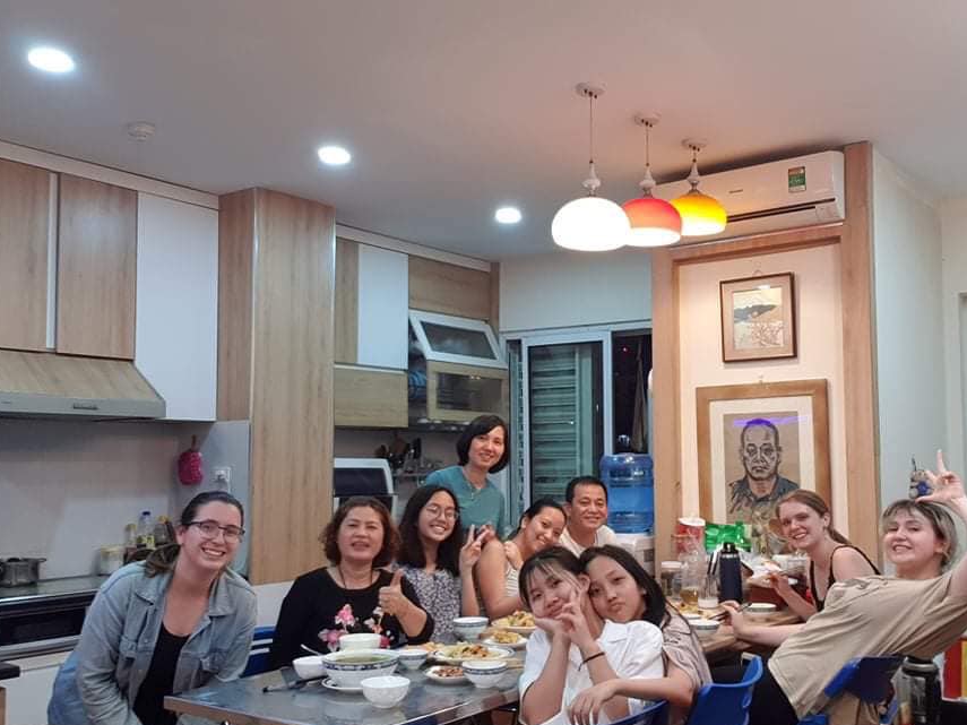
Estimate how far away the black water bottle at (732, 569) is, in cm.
394.7
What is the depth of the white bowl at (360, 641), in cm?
265.2
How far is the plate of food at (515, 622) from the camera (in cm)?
325.4
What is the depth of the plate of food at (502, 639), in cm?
296.3
